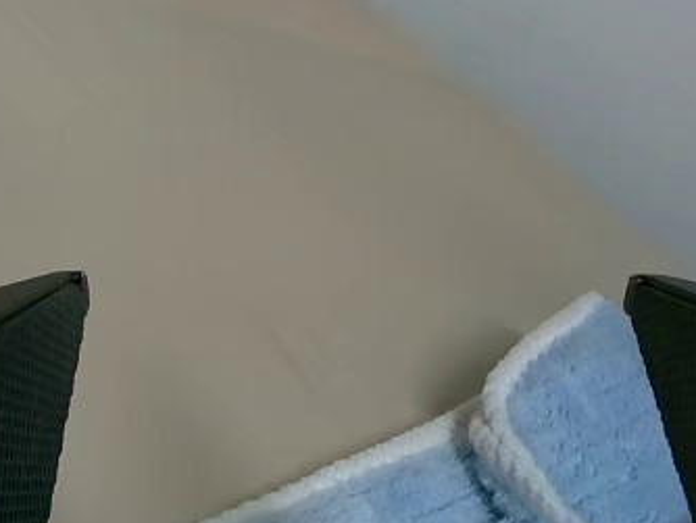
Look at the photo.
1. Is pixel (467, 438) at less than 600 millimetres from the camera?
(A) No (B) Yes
(B) Yes
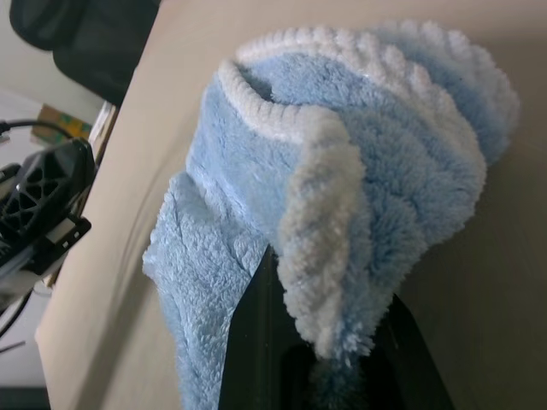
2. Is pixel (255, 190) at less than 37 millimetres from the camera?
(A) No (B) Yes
(A) No
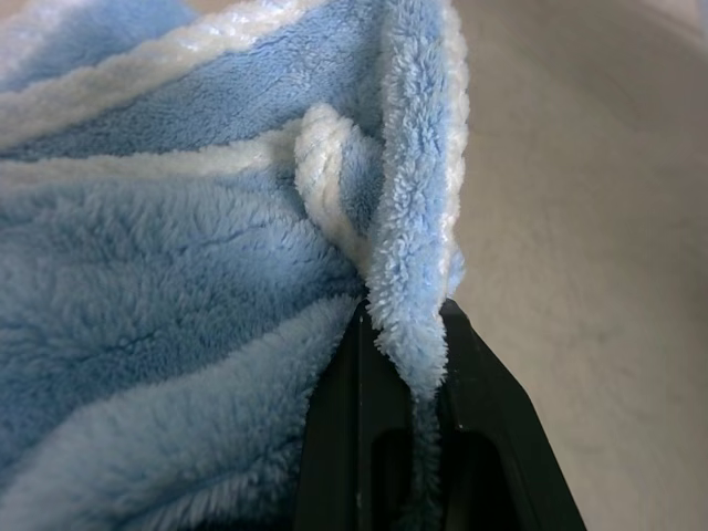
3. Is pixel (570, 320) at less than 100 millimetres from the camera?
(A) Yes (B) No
(B) No
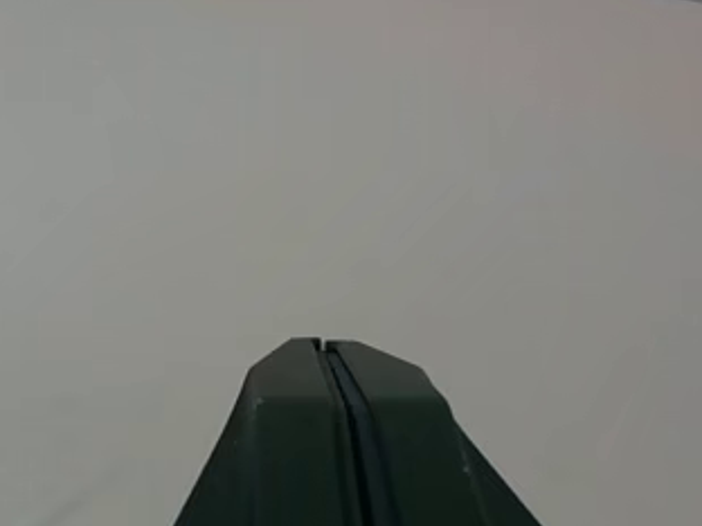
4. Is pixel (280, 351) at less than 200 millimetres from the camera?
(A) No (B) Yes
(B) Yes
